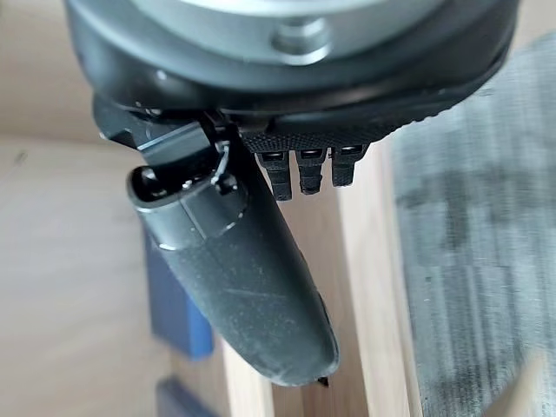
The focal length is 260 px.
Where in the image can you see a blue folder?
(173, 305)

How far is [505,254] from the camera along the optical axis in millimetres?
510

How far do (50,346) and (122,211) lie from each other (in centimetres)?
27.1

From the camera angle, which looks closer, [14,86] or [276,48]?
[276,48]

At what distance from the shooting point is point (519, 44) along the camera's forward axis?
420 mm

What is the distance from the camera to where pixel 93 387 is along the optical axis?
499 millimetres

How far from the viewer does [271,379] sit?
93 mm

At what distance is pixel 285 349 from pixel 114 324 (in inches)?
23.02

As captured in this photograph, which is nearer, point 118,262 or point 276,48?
point 276,48

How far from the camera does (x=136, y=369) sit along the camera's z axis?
54.9cm

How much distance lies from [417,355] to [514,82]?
2.015 ft

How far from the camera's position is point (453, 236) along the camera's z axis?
22.47 inches

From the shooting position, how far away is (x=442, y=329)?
603 mm

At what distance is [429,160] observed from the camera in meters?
0.593

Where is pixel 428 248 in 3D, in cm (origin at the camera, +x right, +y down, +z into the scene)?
(35.0, 7.3, 61.1)

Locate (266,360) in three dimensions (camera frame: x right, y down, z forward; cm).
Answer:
(-0.3, 4.7, 8.6)

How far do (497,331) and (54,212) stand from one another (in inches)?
34.91

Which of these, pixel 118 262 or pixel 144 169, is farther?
pixel 118 262
